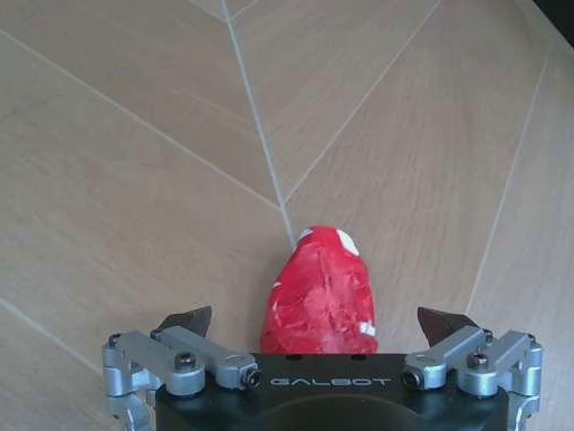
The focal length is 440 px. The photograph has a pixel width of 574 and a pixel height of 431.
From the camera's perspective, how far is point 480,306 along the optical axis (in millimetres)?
268

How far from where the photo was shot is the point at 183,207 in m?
0.248

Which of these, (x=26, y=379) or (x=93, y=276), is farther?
(x=93, y=276)

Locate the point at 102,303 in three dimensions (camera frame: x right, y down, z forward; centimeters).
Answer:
(-8.9, 4.2, 21.2)

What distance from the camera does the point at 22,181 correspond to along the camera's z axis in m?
0.231

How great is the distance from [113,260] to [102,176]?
2.04 inches

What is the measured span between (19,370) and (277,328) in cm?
11.8

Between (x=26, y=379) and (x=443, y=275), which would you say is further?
(x=443, y=275)

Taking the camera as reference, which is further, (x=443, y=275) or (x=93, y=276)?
(x=443, y=275)

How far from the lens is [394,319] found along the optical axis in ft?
0.823

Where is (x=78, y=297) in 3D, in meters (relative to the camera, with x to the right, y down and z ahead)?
(-0.100, 0.039, 0.210)

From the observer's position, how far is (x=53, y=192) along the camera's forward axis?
0.763 ft

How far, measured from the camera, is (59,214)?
8.94 inches

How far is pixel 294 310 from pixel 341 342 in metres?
0.029

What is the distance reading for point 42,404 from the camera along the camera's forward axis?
0.611 ft

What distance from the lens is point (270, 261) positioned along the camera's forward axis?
0.251 meters

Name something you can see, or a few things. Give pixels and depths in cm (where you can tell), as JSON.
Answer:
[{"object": "wooden floor", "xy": [109, 145]}, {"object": "red-and-white crumpled wrapper", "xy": [319, 291], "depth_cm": 23.3}]

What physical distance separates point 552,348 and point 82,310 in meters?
0.269
